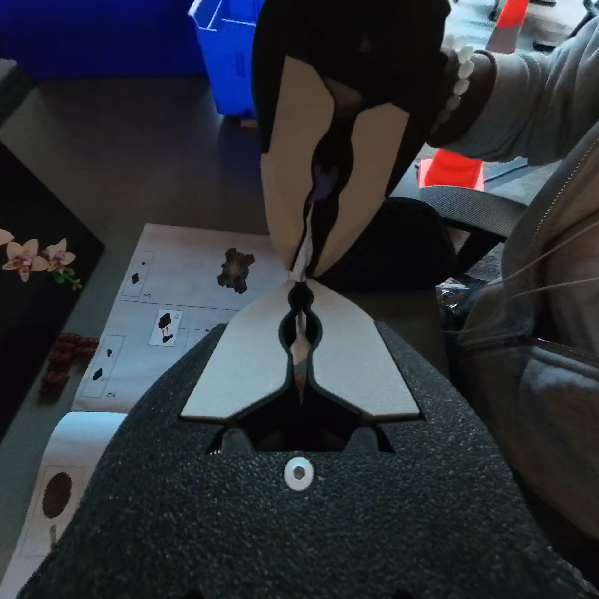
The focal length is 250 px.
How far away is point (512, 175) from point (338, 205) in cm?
193.0

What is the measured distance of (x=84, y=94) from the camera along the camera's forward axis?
36.6 cm

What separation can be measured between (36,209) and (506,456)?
47.4 cm

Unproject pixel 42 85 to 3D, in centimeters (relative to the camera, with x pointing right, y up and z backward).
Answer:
(-37.4, 31.2, -36.6)

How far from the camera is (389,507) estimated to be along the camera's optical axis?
45 millimetres

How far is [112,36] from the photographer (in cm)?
34.3

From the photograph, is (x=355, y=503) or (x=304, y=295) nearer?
(x=355, y=503)

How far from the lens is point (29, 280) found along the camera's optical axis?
193 mm

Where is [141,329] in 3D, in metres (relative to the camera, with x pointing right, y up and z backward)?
(-0.149, -0.028, -0.237)

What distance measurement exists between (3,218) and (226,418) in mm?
227

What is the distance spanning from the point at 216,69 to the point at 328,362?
0.40 m

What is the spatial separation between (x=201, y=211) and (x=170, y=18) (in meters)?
0.29

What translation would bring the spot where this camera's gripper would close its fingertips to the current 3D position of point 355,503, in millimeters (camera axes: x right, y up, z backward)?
(10, -46, 99)

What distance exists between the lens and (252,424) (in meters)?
0.07

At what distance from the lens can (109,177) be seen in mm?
308

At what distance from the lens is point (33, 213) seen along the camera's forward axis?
189 mm

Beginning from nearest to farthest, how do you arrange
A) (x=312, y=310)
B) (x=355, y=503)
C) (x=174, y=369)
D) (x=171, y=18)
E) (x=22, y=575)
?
(x=355, y=503), (x=174, y=369), (x=312, y=310), (x=22, y=575), (x=171, y=18)

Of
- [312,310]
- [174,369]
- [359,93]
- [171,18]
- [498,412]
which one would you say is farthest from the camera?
[171,18]

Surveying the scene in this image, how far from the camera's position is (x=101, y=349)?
226mm

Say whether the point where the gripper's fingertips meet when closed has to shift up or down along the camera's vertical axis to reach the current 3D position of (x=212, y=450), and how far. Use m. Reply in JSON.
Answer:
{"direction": "down", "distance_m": 0.044}

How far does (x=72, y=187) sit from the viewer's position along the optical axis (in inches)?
11.66

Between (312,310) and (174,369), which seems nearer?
(174,369)

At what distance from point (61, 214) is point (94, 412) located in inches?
6.61

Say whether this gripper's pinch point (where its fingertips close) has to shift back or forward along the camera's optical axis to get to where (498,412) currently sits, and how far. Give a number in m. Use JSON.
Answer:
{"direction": "forward", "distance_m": 0.108}

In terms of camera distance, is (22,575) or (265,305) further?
(22,575)

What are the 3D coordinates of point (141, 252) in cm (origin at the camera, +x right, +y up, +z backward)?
(-17.0, 5.0, -27.0)

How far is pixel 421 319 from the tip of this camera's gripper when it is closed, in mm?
185
